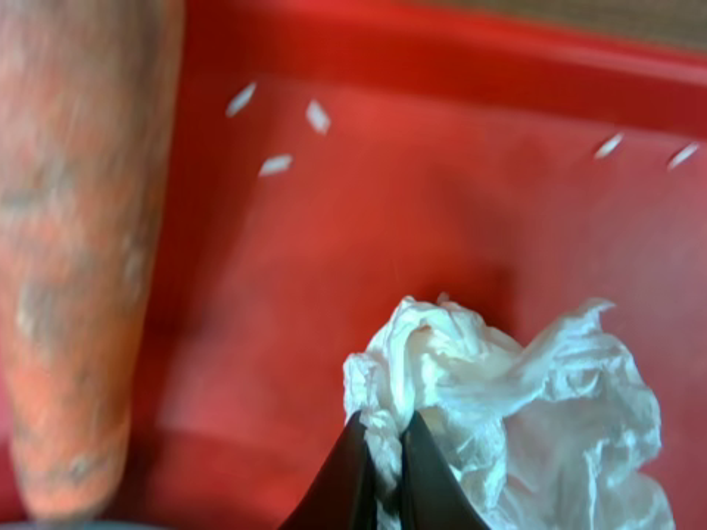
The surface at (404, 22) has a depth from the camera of 9.1 centimetres.
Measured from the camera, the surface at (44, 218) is 8.3 centimetres away.
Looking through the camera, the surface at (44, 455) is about 10.1 centimetres away.
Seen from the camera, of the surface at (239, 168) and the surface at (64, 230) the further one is the surface at (239, 168).
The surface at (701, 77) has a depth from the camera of 9.7 centimetres.
